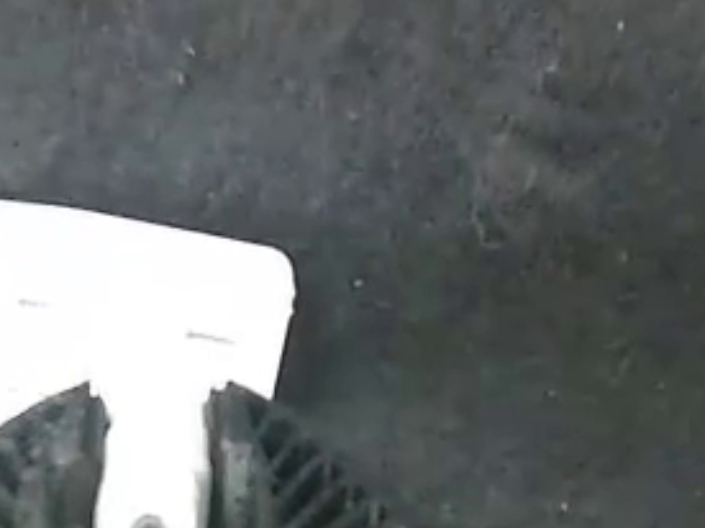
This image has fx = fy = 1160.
1. Okay, the outlet socket at (83,311) versus the spot at (657,475): which one's closer to the camera?
(A) the spot at (657,475)
(B) the outlet socket at (83,311)
(B)
2. So how far away from us is the spot at (462,483) in this picture?
(A) 1.5 in
(B) 3.1 in
(C) 0.7 in
(D) 6.7 in
(D)
3. Checking: how far is the plug at (149,501) from my camera right now?
(A) 4.8 in
(B) 17.2 in
(C) 9.1 in
(D) 32.5 in
(A)
4. For this image, is the camera closer to the spot at (637,378) or not, when compared with the spot at (60,380)?
(A) No
(B) Yes
(A)
5. How far into the scene is the spot at (644,65), counting from the camera?
(A) 6.2 in
(B) 11.0 in
(A)
6. Find the distance between the outlet socket at (83,311) and the plug at (149,501).
(A) 2.0 in
(B) 1.1 in
(C) 0.6 in
(D) 3.5 in
(B)
7. Camera-to-spot at (585,149) range?
(A) 6.3 in
(B) 10.9 in
(C) 2.1 in
(D) 3.6 in
(A)
8. Report the point-to-point distance between the spot at (585,149) and the spot at (644,65). Report lengths in inches.
0.5 in
